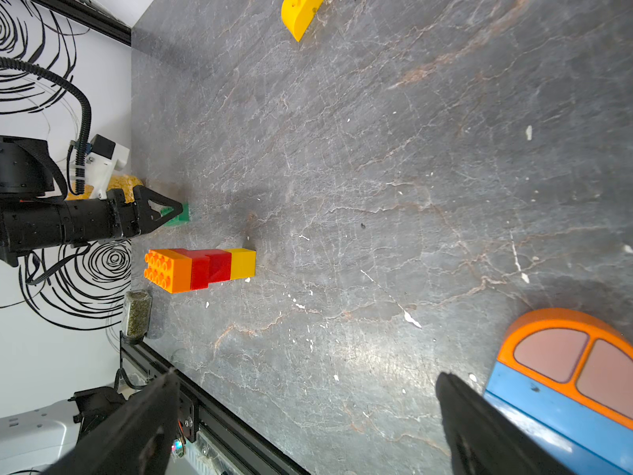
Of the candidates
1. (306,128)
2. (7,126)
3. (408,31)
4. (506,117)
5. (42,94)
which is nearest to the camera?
(506,117)

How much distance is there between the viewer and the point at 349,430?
26.6cm

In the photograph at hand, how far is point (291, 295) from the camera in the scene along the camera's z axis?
0.312m

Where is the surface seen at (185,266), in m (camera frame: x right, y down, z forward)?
(-0.133, 0.027, 0.266)

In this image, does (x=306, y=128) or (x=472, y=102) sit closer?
(x=472, y=102)

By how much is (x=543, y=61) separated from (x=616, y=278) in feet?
0.430

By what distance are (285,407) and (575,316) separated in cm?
29.0

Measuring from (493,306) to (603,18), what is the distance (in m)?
0.172

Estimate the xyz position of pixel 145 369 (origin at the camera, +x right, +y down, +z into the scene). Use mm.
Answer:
(-378, 272, 574)

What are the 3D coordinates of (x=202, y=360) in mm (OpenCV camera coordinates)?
(-192, 192, 438)

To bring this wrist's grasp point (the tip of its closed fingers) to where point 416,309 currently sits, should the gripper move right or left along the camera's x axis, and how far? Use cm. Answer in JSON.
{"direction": "right", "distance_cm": 8.6}

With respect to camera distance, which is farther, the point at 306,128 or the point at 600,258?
the point at 306,128

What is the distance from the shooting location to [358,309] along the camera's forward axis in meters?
0.259

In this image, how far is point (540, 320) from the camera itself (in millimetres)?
155

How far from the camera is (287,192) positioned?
0.315 metres

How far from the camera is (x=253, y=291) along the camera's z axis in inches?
13.99

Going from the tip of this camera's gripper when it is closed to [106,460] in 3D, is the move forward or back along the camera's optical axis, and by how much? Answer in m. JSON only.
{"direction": "back", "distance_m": 0.035}

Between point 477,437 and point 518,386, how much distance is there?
0.373ft

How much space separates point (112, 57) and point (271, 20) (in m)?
0.587

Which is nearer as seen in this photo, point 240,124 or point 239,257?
point 239,257

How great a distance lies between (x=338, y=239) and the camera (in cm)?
27.2

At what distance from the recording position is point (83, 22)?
23.88 inches

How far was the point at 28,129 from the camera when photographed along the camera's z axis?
0.552 meters

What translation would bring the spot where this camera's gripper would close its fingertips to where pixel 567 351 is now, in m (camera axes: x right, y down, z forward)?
(0.136, 0.006, 0.051)

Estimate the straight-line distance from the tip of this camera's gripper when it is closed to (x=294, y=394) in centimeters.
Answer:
24.9

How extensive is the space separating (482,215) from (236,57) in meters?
0.370

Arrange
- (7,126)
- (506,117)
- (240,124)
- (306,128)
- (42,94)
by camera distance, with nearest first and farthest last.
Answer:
(506,117), (306,128), (240,124), (7,126), (42,94)
